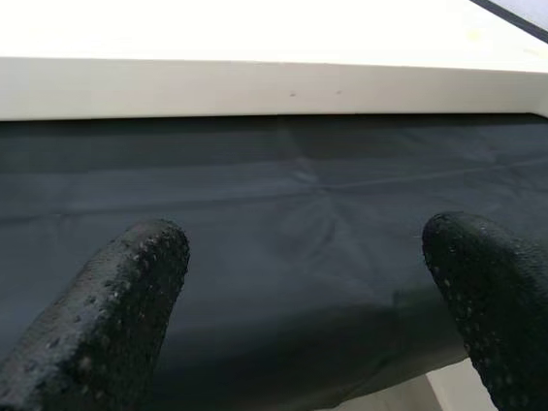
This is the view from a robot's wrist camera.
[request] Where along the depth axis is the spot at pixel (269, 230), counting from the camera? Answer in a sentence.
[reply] Its depth is about 0.183 m.
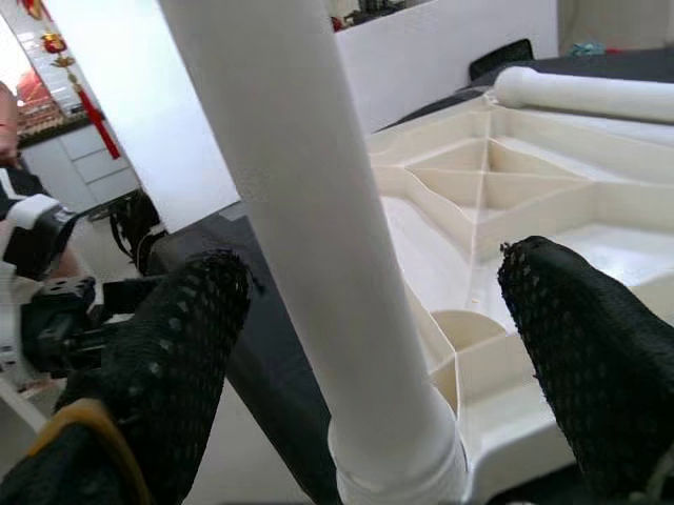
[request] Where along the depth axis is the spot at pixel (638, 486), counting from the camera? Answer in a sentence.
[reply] Its depth is about 0.060 m.
